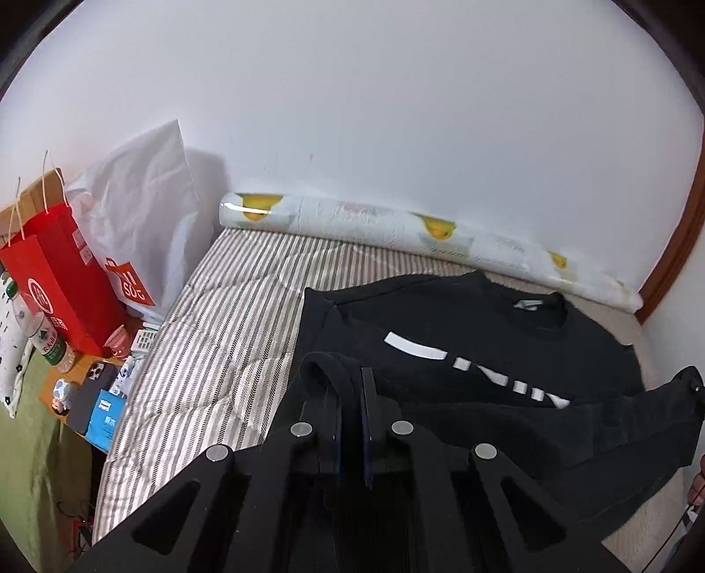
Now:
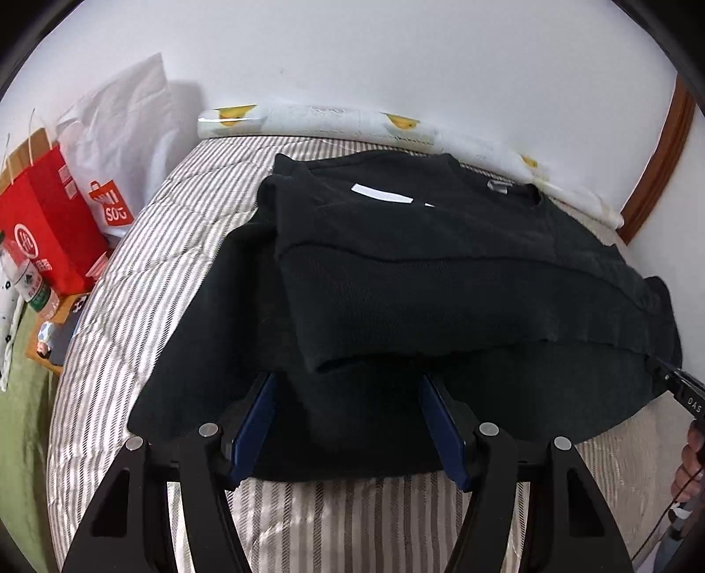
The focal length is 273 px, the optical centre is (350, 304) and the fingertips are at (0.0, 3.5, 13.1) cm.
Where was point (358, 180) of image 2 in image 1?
[391, 322]
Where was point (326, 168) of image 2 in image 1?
[358, 301]
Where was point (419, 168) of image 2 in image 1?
[452, 297]
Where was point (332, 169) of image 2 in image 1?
[363, 302]
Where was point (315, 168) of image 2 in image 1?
[346, 303]
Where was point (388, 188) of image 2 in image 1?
[421, 336]
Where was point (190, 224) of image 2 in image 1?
[218, 364]
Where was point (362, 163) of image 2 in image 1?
[395, 292]
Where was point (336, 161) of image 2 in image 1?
[368, 290]
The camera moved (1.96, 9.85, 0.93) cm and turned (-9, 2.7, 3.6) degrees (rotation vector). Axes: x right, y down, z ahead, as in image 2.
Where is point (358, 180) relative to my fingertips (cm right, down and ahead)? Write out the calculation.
Match in image 1: (391, 322)
Lens distortion: too large to triangulate
Depth by eye: about 24.8 cm
Right of the camera: about 0.7 cm
Down from the camera: about -12.3 cm
Offset = (right, down, depth) - fingertips = (0.7, -12.3, 24.8) - (0.0, 3.5, 13.1) = (0.7, -15.8, 11.7) cm
Would closing now pinch that exact spot? no
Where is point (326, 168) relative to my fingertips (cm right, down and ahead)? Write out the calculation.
Match in image 1: (358, 301)
Lens distortion: too large to triangulate
Depth by eye: about 25.8 cm
Right of the camera: about -2.5 cm
Down from the camera: about -14.2 cm
Offset = (right, down, depth) - fingertips = (-2.5, -14.2, 25.8) - (0.0, 3.5, 13.1) = (-2.5, -17.7, 12.7) cm
Would closing now pinch that exact spot? no
